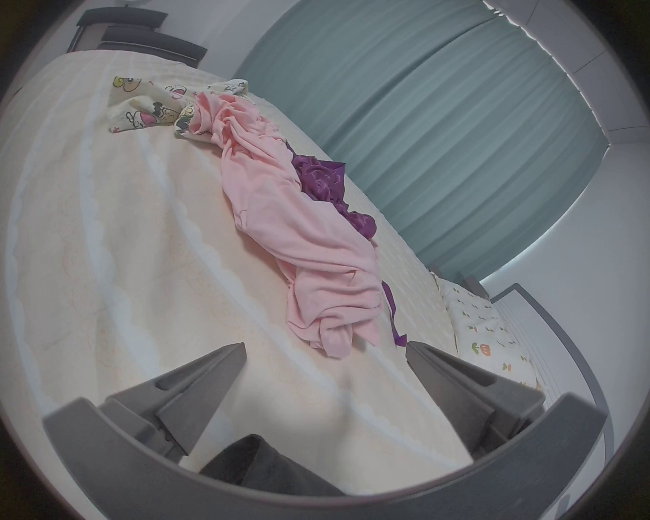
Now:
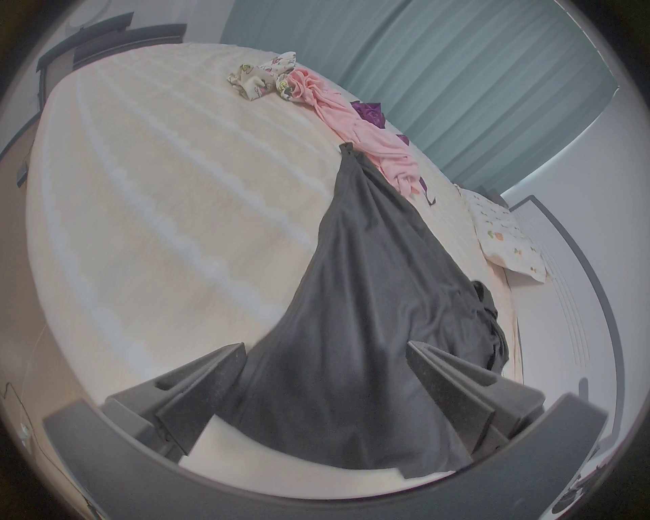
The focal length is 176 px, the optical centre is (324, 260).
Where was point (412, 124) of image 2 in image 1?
[392, 199]
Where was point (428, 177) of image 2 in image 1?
[400, 274]
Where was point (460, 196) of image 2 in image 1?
[437, 290]
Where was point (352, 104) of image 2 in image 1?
[296, 157]
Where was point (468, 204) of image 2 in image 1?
[447, 301]
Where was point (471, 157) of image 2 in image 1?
[451, 241]
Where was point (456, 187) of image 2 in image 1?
[434, 277]
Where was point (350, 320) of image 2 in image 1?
out of view
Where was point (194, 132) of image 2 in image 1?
out of view
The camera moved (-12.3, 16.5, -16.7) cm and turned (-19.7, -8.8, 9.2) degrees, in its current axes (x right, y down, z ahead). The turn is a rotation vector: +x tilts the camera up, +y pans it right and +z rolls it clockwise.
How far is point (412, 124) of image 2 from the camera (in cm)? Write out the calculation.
Same point in image 1: (392, 199)
Lens distortion: too large to triangulate
Depth by eye ≈ 106.3 cm
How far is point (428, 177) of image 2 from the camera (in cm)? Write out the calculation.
Same point in image 1: (400, 274)
Lens distortion: too large to triangulate
Depth by eye ≈ 58.2 cm
